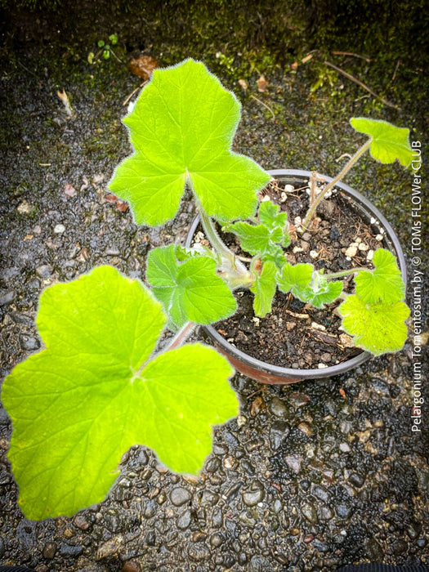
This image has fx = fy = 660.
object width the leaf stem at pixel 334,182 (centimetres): 0.3
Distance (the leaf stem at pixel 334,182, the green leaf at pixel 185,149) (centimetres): 8.6
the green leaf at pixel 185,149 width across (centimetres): 6.9
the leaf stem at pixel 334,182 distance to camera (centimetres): 34.5
